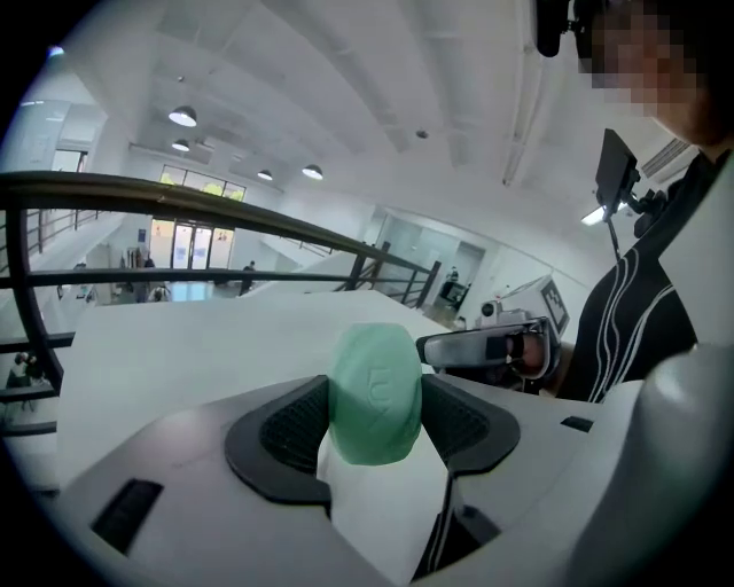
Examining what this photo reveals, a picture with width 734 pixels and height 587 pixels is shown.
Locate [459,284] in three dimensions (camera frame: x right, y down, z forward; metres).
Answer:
(3.102, -0.248, 5.652)

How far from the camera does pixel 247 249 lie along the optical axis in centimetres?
610.5

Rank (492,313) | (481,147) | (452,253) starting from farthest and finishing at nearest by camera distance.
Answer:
(452,253) → (481,147) → (492,313)

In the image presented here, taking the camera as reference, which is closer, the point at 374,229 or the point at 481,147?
the point at 481,147

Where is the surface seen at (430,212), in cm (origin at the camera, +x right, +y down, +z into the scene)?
(143.6, -189.8, 379.7)

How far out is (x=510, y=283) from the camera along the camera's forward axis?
3.015m

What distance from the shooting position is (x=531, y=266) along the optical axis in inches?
110.26

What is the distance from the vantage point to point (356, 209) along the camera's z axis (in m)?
4.779

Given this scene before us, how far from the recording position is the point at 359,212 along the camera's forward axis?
473.6 centimetres

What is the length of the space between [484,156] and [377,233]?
3.967 metres

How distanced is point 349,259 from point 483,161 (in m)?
3.576

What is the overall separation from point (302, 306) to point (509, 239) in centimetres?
417.5

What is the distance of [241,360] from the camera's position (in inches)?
10.33

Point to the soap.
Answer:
(375,390)

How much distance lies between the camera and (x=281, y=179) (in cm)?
585.5

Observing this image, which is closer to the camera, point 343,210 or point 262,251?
point 343,210

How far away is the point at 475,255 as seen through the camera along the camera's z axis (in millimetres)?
5212

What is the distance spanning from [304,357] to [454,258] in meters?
6.075
